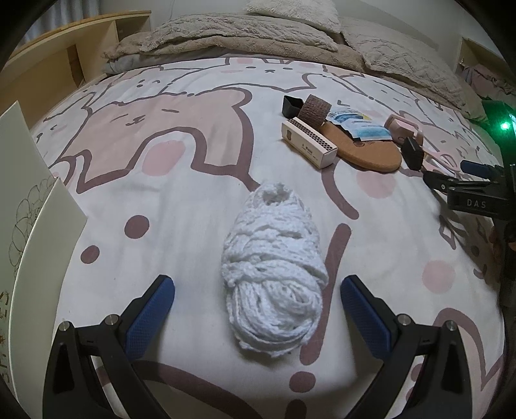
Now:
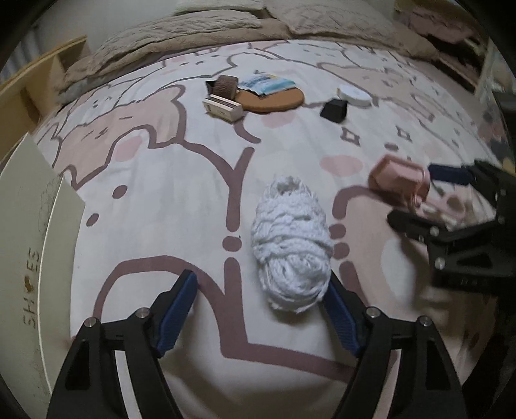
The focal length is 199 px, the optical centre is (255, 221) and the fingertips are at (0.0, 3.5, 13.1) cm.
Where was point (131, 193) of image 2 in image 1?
[155, 241]
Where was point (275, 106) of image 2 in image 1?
[374, 163]
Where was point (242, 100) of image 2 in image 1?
[333, 138]
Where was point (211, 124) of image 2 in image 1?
[288, 161]
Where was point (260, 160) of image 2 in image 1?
[360, 250]
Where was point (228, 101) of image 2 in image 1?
[319, 136]
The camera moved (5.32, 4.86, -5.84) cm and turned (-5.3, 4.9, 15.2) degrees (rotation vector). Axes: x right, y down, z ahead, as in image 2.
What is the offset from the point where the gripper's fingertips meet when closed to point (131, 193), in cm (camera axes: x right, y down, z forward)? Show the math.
In image 1: (155, 241)
Lens distortion: too large to triangulate
Depth by eye ≈ 17.2 cm
Right of the camera ≈ -12.7 cm
Down from the camera ≈ -2.8 cm
From the fingertips = (right, down, depth) − fingertips = (-12.7, -2.8, 17.2) − (0.0, 3.5, 13.1) = (-12.7, -6.3, 4.1) cm
Between the fingers? no
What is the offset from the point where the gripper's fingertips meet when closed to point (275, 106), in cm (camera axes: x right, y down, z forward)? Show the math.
In image 1: (374, 163)
Lens distortion: too large to triangulate
Depth by eye ≈ 21.5 cm
Right of the camera ≈ 2.4 cm
Down from the camera ≈ -14.2 cm
From the fingertips = (right, down, depth) − fingertips = (2.4, -14.2, 21.5) − (0.0, 3.5, 13.1) = (2.4, -17.7, 8.4) cm
Between the fingers? no
